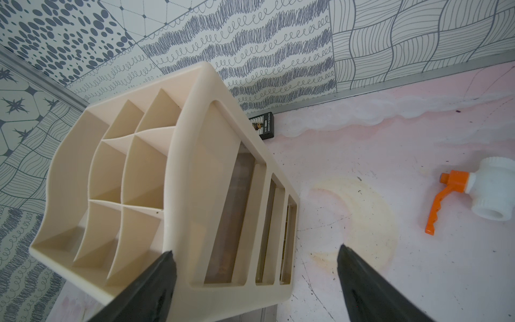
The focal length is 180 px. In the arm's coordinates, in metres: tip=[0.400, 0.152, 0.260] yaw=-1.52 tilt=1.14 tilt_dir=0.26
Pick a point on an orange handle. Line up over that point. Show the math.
Orange handle: at (456, 179)
Where the gripper would land: (320, 286)
Error right in the picture ~ 0.205 m
Error up in the picture ~ 0.110 m
Picture right, in the arm's axes = (cos(yaw), sin(yaw)) = (cos(-1.52), sin(-1.52)) = (0.051, -0.999)
Picture up, in the arm's axes = (-sin(yaw), cos(yaw)) = (0.999, 0.051)
Move = error right * picture right + error up * picture up = 0.205 * (0.051, -0.999) + 0.110 * (0.999, 0.051) = (0.120, -0.199) m
New position = tip + move = (0.400, 0.152) + (0.120, -0.199) = (0.520, -0.047) m
Distance to move = sqrt(0.120**2 + (-0.199)**2) = 0.232 m
Lined up before moving (within 0.02 m)? 0.232 >= 0.02, so no
